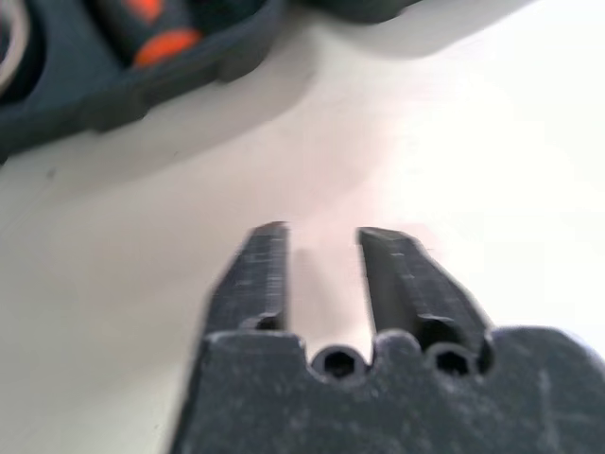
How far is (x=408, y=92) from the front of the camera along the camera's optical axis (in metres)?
0.146

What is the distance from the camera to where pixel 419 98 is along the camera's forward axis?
5.74 inches

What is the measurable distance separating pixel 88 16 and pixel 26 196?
63 millimetres

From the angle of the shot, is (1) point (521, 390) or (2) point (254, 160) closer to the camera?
(1) point (521, 390)

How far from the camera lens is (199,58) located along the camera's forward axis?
0.392ft

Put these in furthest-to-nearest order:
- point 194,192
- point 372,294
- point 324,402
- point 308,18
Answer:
point 308,18 > point 194,192 > point 372,294 > point 324,402

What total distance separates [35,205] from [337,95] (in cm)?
11.4

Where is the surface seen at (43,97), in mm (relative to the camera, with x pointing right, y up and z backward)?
(-78, 40, -113)

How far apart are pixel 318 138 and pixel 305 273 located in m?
0.051

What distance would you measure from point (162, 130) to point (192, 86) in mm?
19

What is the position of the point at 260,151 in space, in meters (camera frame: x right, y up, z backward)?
(-0.013, 0.027, -0.135)

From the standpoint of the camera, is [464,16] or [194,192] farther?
[464,16]

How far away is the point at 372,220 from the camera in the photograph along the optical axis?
132 millimetres

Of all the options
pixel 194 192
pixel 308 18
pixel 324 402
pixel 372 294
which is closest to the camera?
pixel 324 402

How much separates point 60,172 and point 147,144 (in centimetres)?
3.1

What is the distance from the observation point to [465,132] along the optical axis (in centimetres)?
14.4

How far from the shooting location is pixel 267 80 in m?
0.140

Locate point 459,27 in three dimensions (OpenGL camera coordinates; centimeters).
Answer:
(6.7, 8.2, -15.3)

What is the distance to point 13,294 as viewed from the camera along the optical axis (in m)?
0.116

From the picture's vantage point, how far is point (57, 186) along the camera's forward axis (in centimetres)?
12.6

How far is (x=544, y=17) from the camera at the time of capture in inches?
6.27

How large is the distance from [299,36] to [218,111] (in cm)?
4.5

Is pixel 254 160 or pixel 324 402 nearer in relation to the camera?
pixel 324 402
